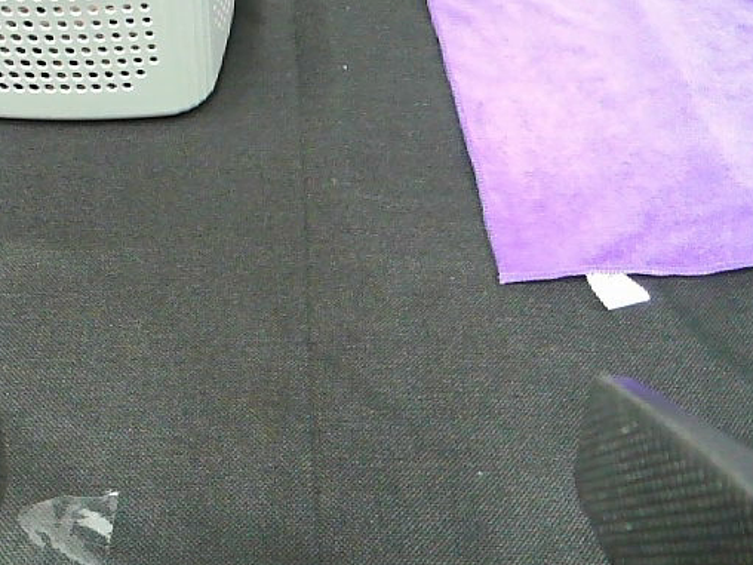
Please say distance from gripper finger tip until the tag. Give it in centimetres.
33.5 centimeters
